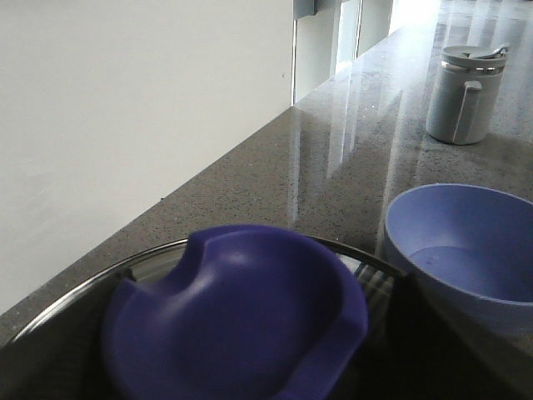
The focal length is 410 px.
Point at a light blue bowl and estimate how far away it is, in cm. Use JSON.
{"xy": [463, 237], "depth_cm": 39.5}
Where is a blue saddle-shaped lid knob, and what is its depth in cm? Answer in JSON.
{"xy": [256, 317], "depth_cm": 10.1}
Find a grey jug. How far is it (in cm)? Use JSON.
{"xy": [470, 71], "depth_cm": 56.4}
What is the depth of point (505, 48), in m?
0.581
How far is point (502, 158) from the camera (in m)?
0.580
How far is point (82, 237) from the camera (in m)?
0.392
